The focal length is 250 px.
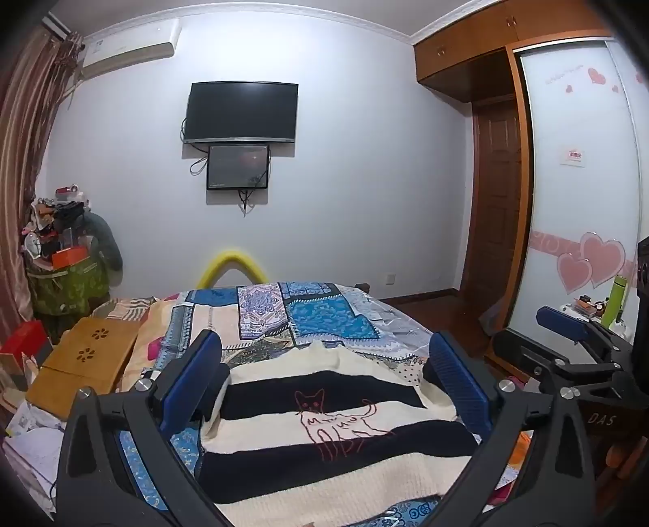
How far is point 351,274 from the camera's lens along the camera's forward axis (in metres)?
1.98

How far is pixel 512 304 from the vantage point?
1170mm

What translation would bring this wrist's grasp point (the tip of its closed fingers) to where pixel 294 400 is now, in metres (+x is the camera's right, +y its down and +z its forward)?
(-0.055, 0.219, 0.275)

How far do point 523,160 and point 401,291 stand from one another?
5.093 feet

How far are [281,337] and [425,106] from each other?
221.7 cm

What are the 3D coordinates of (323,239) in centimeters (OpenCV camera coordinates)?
(-1.1, -16.4, 182.2)

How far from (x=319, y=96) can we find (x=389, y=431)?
1898mm

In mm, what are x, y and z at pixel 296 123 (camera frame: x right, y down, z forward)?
(-195, -959, 1532)

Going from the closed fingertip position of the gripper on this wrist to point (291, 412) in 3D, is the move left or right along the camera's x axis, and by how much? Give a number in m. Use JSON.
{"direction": "left", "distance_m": 0.058}

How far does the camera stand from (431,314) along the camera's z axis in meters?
2.04

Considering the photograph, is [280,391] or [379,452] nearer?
[379,452]

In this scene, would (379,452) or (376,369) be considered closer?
(379,452)

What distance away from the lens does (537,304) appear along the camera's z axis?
0.99m

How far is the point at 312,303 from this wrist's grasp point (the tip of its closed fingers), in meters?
0.79

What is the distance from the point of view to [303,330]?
0.70 meters

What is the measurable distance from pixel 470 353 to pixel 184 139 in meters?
2.38

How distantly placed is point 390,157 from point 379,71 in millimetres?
778

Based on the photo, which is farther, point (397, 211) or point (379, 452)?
point (397, 211)

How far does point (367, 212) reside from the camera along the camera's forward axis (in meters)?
1.89

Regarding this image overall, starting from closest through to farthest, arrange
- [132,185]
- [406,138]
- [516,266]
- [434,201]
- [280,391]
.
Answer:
1. [280,391]
2. [516,266]
3. [132,185]
4. [406,138]
5. [434,201]

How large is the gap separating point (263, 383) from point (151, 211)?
150.3 cm

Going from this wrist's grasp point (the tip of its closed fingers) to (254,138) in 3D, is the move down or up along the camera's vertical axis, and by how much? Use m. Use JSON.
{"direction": "up", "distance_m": 0.817}

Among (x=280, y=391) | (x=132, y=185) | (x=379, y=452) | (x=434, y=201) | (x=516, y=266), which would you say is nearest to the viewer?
(x=379, y=452)

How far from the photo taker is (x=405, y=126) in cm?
179.6

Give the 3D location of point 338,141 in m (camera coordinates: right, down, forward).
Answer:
(0.095, -0.872, 1.660)

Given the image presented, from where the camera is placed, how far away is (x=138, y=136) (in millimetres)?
1181

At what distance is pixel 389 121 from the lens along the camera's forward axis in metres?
1.74
